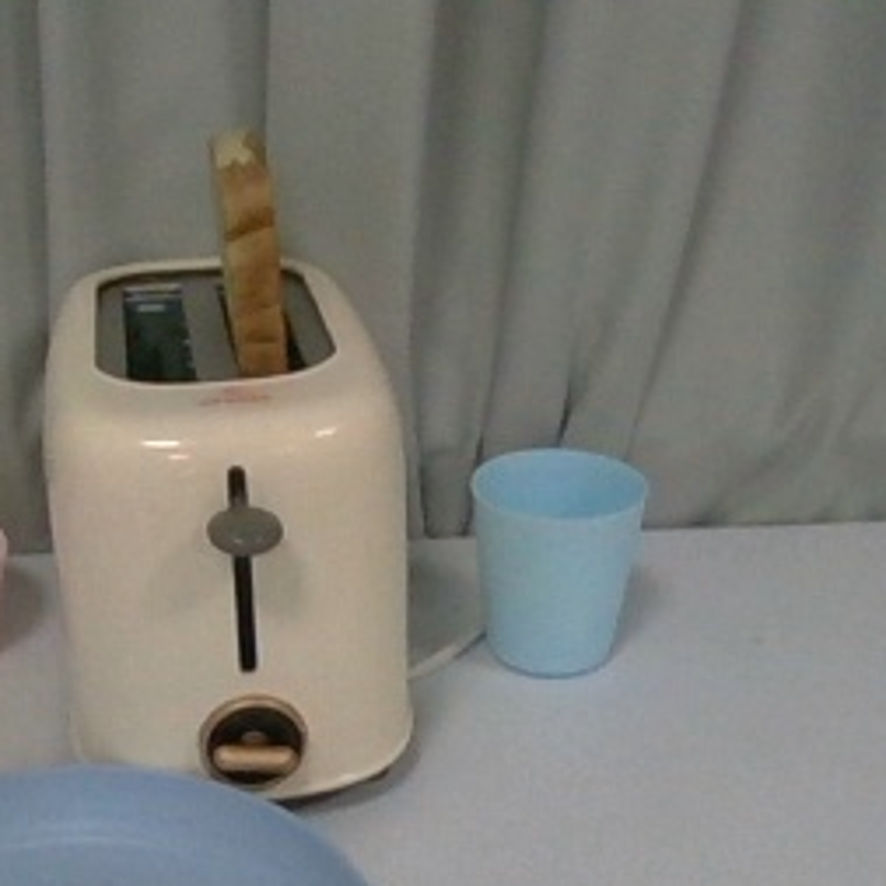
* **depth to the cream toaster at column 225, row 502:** 18.6 in
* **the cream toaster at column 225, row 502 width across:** 5.0 in
